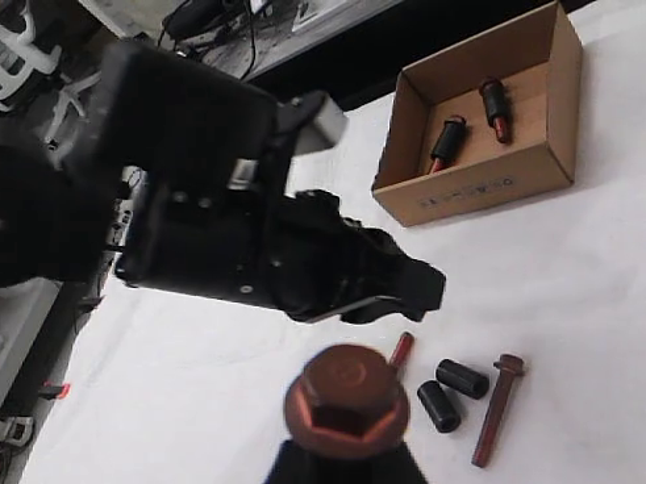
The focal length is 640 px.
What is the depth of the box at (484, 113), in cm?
52.1
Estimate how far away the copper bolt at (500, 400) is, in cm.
41.0
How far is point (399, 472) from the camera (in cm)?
10.0
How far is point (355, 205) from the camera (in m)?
0.634
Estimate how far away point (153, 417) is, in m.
0.670
